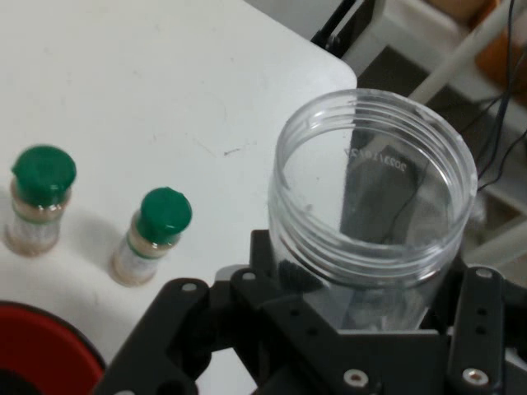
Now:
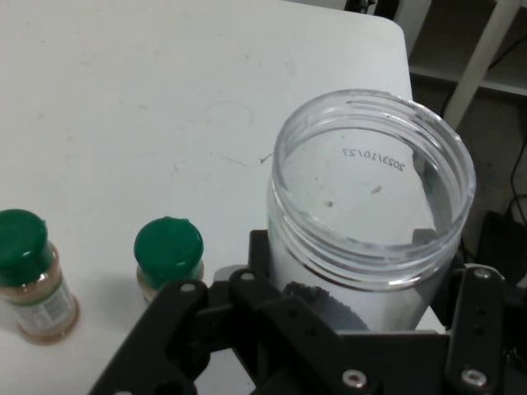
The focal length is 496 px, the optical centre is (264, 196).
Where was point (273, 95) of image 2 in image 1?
[248, 99]
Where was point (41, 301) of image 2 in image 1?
[43, 223]
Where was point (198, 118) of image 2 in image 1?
[183, 100]
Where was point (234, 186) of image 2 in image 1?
[201, 167]
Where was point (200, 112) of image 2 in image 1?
[186, 94]
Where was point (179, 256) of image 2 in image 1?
[174, 221]
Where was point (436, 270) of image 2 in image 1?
moved
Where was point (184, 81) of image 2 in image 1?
[177, 62]
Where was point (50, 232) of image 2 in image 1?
hidden
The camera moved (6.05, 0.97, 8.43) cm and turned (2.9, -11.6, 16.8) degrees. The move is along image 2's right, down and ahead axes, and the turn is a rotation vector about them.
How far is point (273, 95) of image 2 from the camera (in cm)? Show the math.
Match in image 1: (248, 99)
Lens distortion: small
Without the rotation = (248, 99) rotated by (-2.9, 11.6, -16.8) degrees = (324, 118)
Parallax in x = 324 - 273 = 51 px
Pixels from centre = 324 - 264 = 60 px
Depth = (focal length * move right - pixels from centre * move ahead) / parallax = (496 * 6.05 - 60 * 8.43) / 51 = (3000.8 - 505.8) / 51 = 2495 / 51 = 48.9 cm
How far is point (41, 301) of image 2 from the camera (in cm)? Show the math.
Match in image 1: (43, 223)
Lens distortion: small
Without the rotation = (43, 223) rotated by (-2.9, 11.6, -16.8) degrees = (172, 291)
Parallax in x = 172 - 41 = 131 px
Pixels from centre = 172 - 264 = -92 px
Depth = (focal length * move right - pixels from centre * move ahead) / parallax = (496 * 6.05 - (-92) * 8.43) / 131 = (3000.8 - (-775.56)) / 131 = 3776.36 / 131 = 28.8 cm
